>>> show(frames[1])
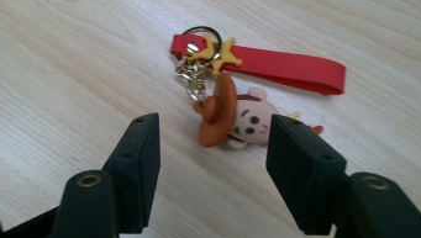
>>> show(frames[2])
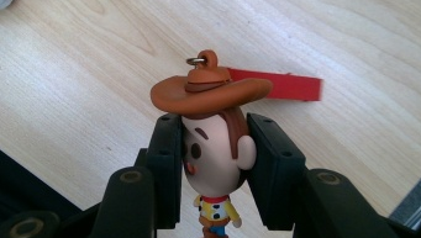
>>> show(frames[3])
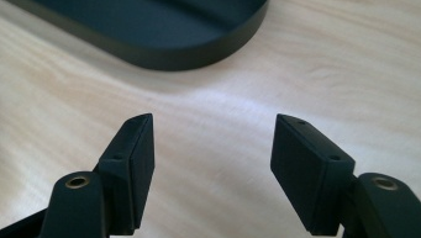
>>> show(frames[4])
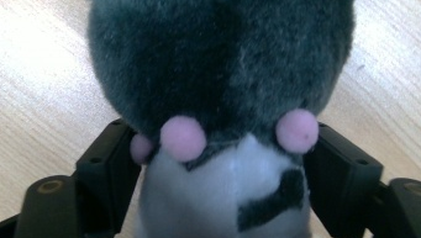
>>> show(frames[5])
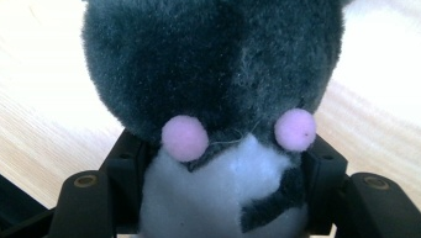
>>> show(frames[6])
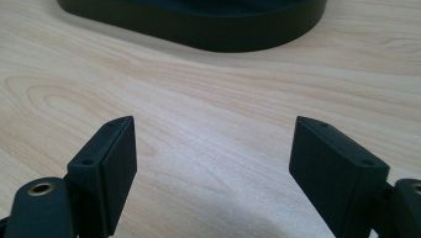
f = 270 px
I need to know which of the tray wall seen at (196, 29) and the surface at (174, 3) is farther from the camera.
It's the surface at (174, 3).
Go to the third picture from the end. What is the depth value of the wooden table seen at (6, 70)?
The camera is 0.101 meters from the wooden table seen at (6, 70).
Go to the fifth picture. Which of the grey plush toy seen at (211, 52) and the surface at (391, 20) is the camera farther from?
Probably the surface at (391, 20).
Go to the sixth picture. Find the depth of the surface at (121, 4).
Around 0.219 meters.
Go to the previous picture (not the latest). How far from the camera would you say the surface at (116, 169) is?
Roughly 0.071 meters.
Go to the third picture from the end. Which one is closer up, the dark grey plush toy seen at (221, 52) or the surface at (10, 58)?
The dark grey plush toy seen at (221, 52), by the look of it.
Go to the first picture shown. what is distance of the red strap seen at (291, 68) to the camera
I'd say 0.165 meters.
